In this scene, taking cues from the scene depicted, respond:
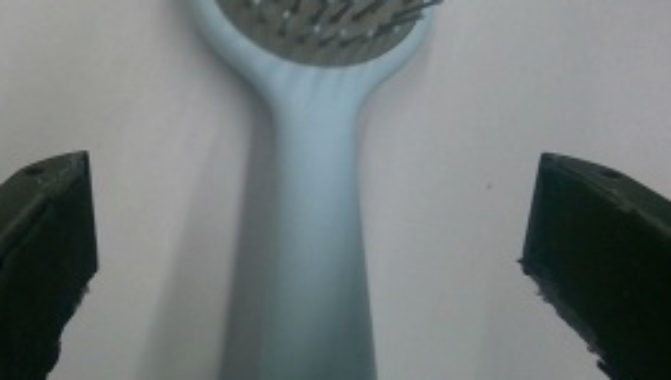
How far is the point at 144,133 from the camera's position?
0.143 meters

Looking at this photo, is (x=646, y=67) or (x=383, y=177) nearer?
(x=383, y=177)

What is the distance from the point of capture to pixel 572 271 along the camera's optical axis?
91mm

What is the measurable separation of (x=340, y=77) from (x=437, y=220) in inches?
1.92

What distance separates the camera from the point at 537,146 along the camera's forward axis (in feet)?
0.574

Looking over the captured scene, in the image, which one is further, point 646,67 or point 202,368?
point 646,67

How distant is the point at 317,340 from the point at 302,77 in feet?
0.215

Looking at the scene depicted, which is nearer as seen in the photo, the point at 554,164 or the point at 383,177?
the point at 554,164

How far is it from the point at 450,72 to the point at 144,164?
0.095m

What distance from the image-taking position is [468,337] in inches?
6.14

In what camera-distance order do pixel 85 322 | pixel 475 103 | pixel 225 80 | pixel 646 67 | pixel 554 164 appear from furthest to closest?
pixel 646 67 → pixel 475 103 → pixel 225 80 → pixel 85 322 → pixel 554 164

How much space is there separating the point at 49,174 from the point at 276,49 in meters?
0.077

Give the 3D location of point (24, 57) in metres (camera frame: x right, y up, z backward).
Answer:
(-0.084, 0.036, -0.138)

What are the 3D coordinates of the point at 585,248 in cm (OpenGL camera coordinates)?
(3.7, -0.8, -8.9)

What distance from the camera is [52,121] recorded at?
137 mm

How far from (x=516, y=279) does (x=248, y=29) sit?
0.330 ft

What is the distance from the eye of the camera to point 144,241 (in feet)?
0.452

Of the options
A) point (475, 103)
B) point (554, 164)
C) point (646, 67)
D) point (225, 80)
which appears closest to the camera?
point (554, 164)

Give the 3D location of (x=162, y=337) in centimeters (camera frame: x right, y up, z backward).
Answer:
(-4.3, -3.6, -13.4)

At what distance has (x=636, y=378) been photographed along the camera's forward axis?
0.081 metres

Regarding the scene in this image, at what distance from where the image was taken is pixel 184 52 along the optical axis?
0.495 ft

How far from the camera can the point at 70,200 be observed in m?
0.079

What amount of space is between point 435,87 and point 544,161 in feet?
0.259
